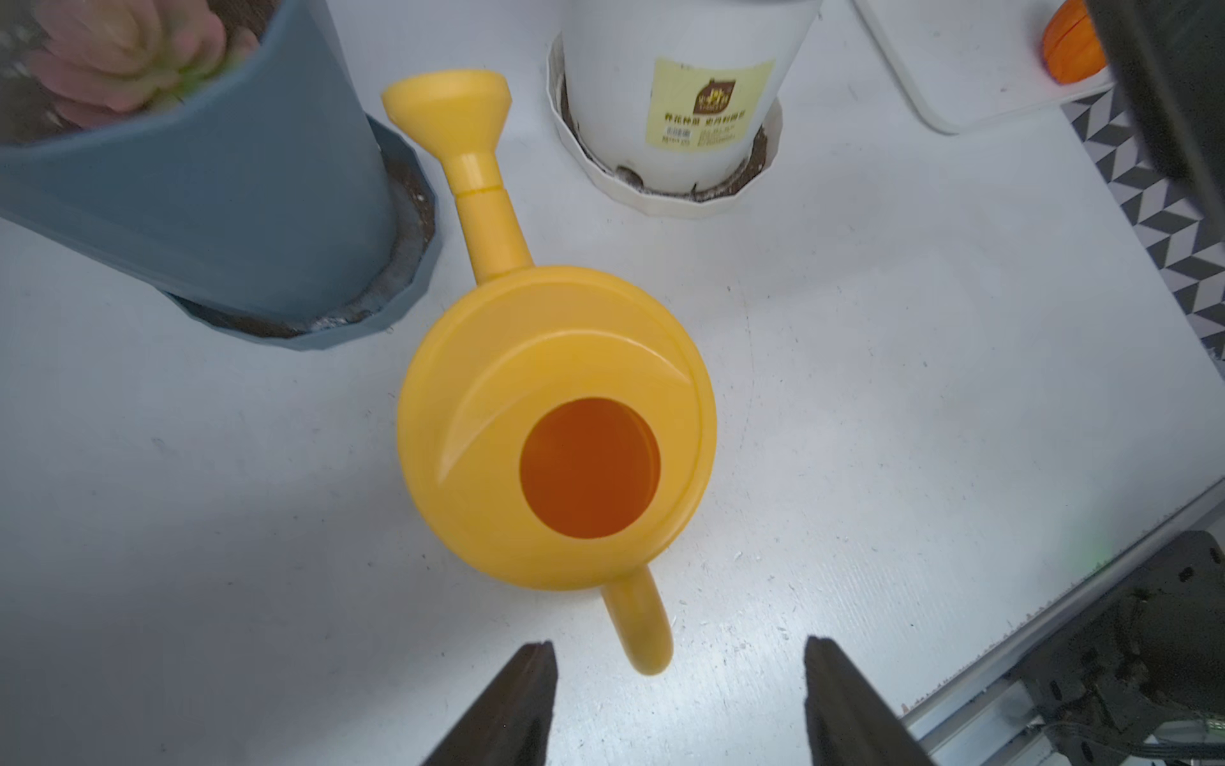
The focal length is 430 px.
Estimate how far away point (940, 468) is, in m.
0.302
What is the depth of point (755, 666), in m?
0.243
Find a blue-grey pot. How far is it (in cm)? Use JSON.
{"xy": [227, 198], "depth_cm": 13.2}
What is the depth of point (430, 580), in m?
0.220
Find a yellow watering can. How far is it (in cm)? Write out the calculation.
Pixel: (563, 325)
Edge pixels: (406, 378), (703, 365)
Size in pixels = sqrt((703 - 406)^2 + (378 - 365)^2) = 297 px
Physical size: about 8.5 cm
Depth = focal length * physical size / size in pixels = 430 * 8.5 / 297 = 12.3 cm
